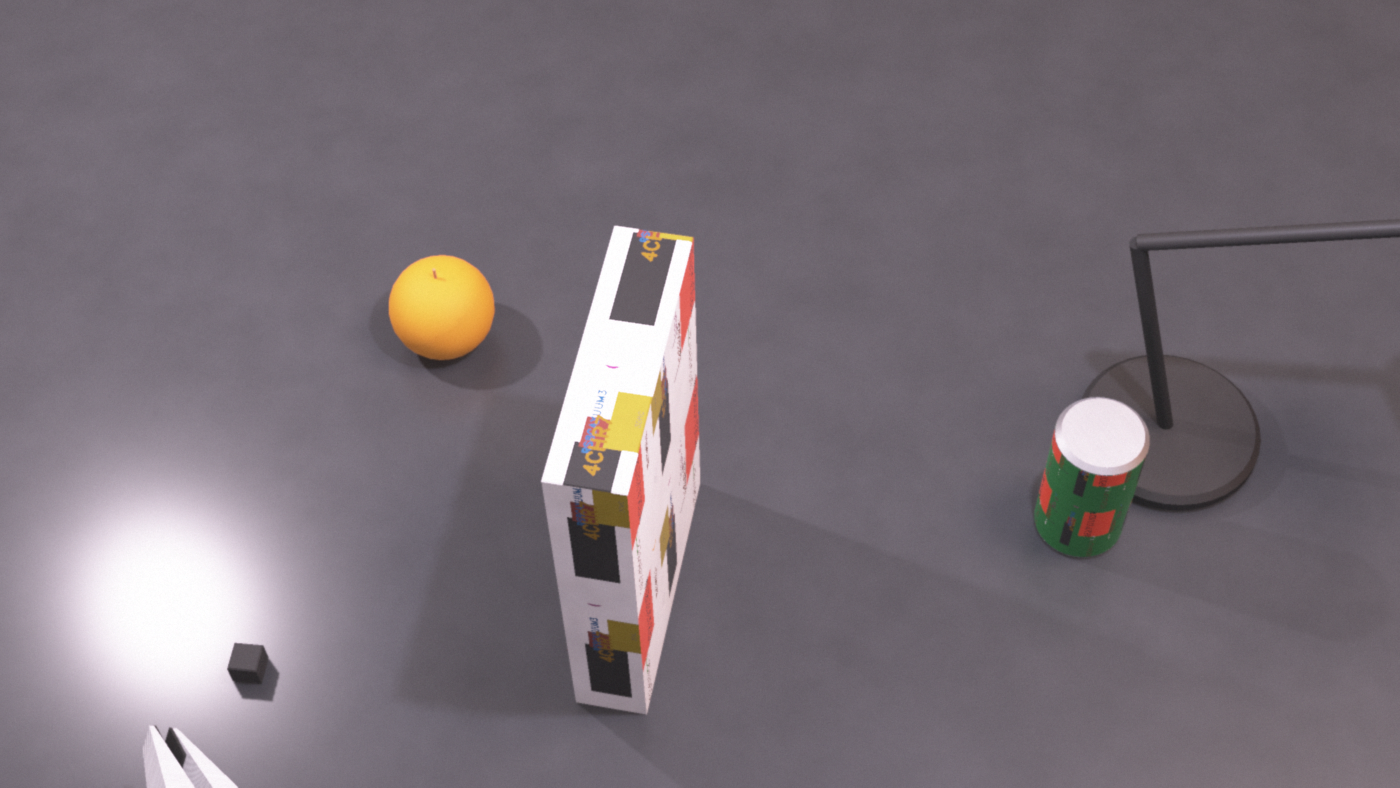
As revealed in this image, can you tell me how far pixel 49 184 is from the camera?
5.374ft

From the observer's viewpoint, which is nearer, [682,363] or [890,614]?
[682,363]

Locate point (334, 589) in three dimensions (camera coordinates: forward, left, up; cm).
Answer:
(140.5, 27.1, -14.5)

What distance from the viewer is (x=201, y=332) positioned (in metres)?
1.544

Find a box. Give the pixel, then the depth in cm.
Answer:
[626,468], 111.1 cm

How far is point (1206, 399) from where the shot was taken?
1469 mm

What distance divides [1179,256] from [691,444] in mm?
480

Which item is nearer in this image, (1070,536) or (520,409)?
(1070,536)

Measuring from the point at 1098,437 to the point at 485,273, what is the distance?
537 millimetres

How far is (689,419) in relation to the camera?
1.331 m

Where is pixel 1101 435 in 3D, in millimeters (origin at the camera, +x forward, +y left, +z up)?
(1327, -281, -29)

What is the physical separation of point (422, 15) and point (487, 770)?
0.755 metres

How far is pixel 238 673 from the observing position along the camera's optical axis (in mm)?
1350

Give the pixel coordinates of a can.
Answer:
(1091, 476)

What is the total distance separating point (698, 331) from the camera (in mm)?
1537

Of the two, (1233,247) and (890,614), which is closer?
(890,614)

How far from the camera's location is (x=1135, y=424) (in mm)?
1332

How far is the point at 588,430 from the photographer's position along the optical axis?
44.36 inches

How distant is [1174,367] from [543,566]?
1.696 ft
